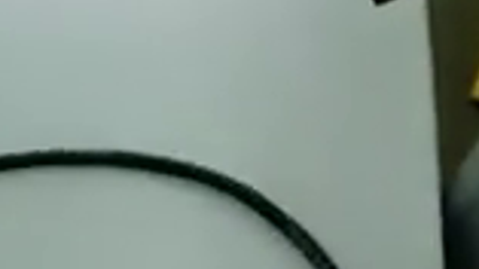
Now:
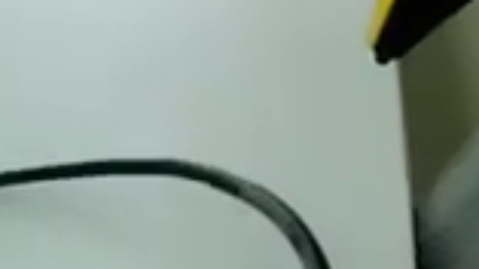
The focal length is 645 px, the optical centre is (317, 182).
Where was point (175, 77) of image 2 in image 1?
[203, 61]
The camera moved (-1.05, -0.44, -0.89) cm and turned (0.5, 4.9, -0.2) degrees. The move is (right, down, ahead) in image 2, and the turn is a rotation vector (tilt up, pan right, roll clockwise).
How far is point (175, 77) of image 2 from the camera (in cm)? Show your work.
Same point in image 1: (203, 61)
Lens distortion: small
Without the rotation = (203, 61) rotated by (-0.5, -4.9, 0.2) degrees = (146, 64)
Shift in x = 146 - 175 = -29 px
Pixels from centre = 146 - 317 = -171 px
Depth = (focal length * move right - pixels from centre * move ahead) / shift = (645 * (-1.05) - (-171) * (-0.89)) / (-29) = (-677.25 - 152.19) / (-29) = -829.44 / (-29) = 28.6 cm
